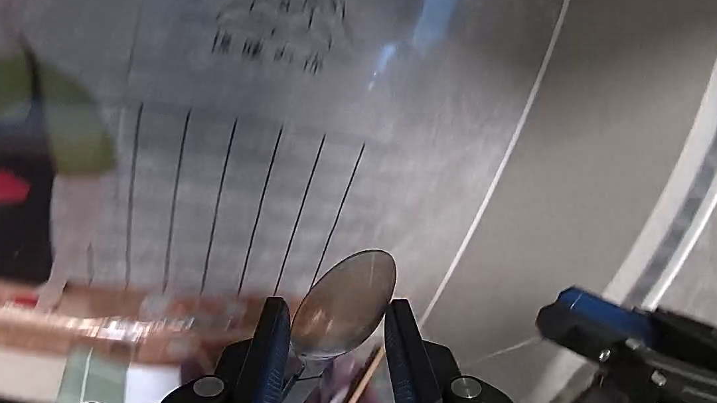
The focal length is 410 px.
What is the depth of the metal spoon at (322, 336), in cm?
13.2
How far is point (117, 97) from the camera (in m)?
0.29
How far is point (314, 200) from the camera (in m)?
0.40
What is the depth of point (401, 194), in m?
0.43
